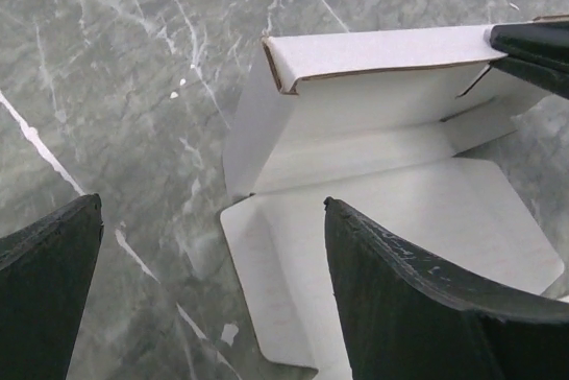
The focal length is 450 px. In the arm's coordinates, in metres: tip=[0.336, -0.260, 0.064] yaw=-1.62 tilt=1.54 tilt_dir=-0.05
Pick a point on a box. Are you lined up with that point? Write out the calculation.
Box: at (355, 124)
Spot straight below the gripper: (197, 265)
Gap right in the image ≈ 0.066 m
Gap up in the image ≈ 0.058 m
Image right, in the arm's axes = (cos(yaw), sin(yaw)) = (cos(-1.62), sin(-1.62)) = (-0.049, -0.999)
Image up, in the arm's axes = (-sin(yaw), cos(yaw)) = (0.999, -0.049)
Move = gap right × image right + gap up × image up = 0.066 × (-0.049, -0.999) + 0.058 × (0.999, -0.049) = (0.055, -0.069) m
Goal = tip + move = (0.336, -0.260) + (0.055, -0.069) = (0.391, -0.329) m
Distance to move = √(0.055² + (-0.069)²) = 0.088 m
Lined up (within 0.02 m)? 0.088 ≥ 0.02, so no
